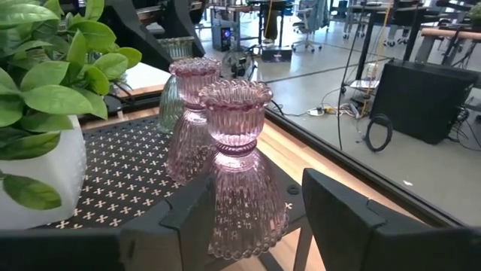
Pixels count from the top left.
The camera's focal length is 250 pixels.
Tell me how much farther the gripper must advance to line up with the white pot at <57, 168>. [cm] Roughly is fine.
roughly 4 centimetres

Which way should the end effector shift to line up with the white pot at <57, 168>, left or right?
left

